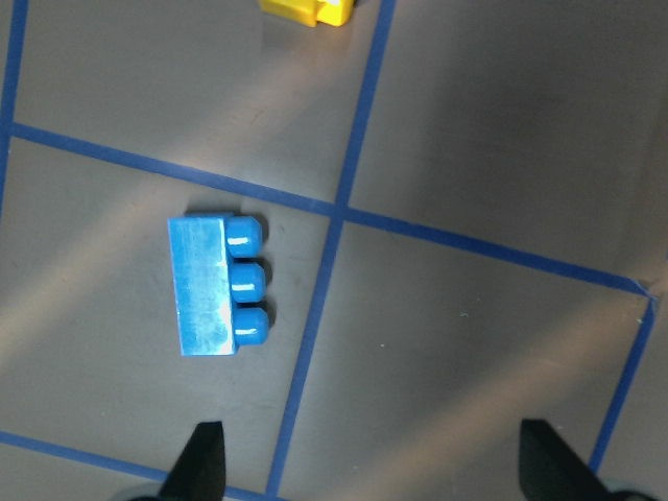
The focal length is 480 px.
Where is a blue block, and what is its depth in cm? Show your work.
Position in the image: (214, 284)
Endpoints: (214, 216), (224, 354)
Span in pixels = √((224 − 214)² + (354 − 216)²) = 138 px
Real span ≈ 9.4 cm
Depth = focal length × real span ÷ span in pixels = 480 × 9.4 ÷ 138 = 32.7 cm
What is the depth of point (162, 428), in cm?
37.5
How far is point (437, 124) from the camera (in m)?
0.331
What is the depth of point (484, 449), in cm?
37.6
